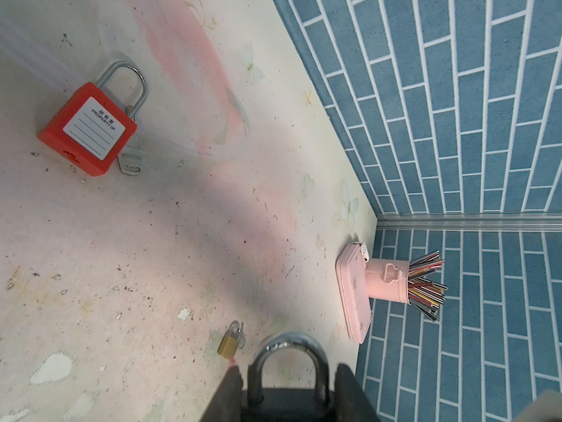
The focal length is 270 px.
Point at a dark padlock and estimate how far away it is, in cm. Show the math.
Location: (281, 412)
Edges: (247, 385), (328, 386)
Apparent span = sqrt((328 - 247)^2 + (386 - 385)^2) = 81 px
Physical span: about 2.7 cm
Depth = focal length * physical span / apparent span = 270 * 2.7 / 81 = 9.0 cm
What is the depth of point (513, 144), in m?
0.515
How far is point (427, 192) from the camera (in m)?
0.705
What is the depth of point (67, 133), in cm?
17.5
